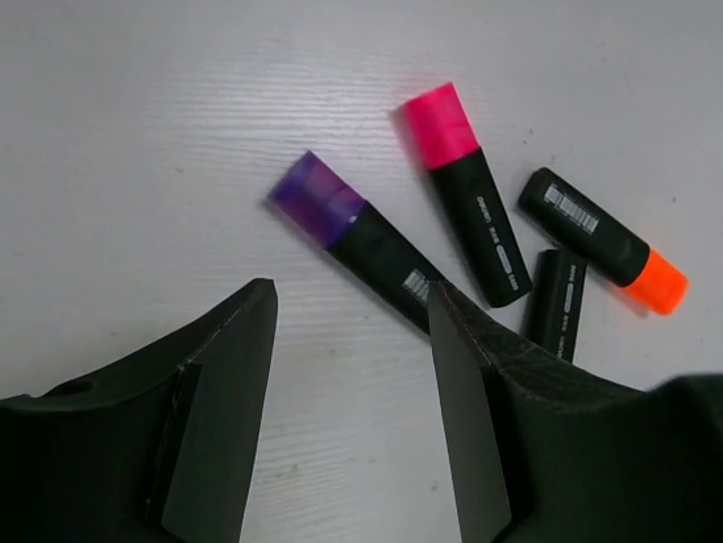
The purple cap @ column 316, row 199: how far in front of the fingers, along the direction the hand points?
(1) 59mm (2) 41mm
(1)
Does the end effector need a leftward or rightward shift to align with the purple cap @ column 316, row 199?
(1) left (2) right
(1)
